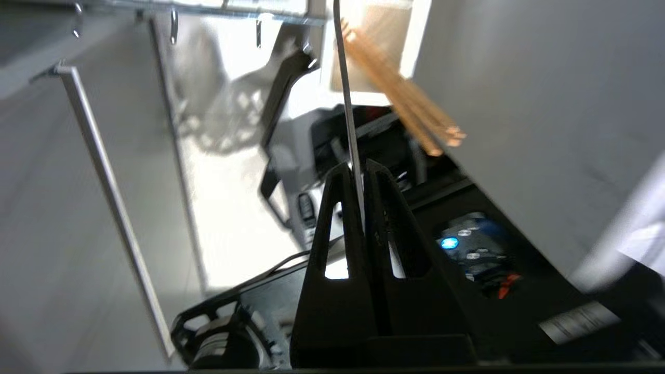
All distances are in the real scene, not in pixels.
Input: Please determine how far apart the spot at (283, 280) and the spot at (133, 274) are.
Output: 281 millimeters
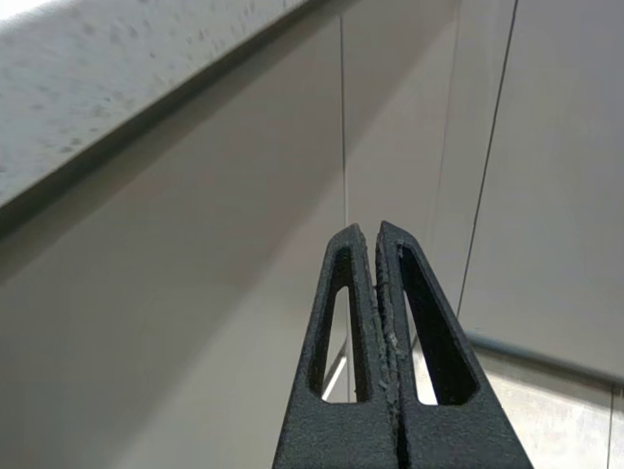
Input: Please determine how far apart the spot at (617, 357) and the spot at (169, 33) are.
Output: 946 millimeters
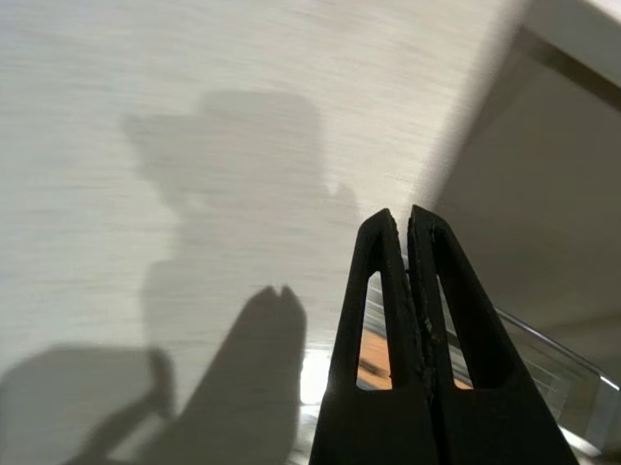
Input: Please determine how far apart the spot at (3, 400) and the spot at (232, 440) are.
Output: 78 millimeters
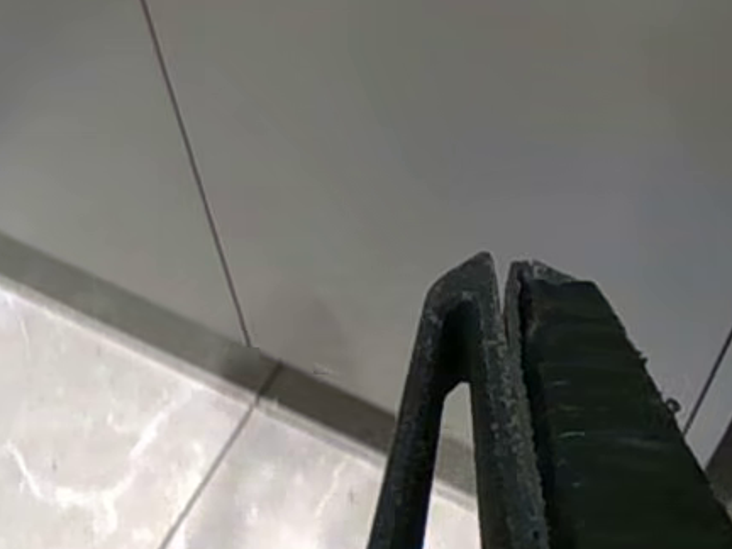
Input: Please determine how far apart the spot at (100, 99) and the spot at (346, 329) are.
Output: 209 millimeters
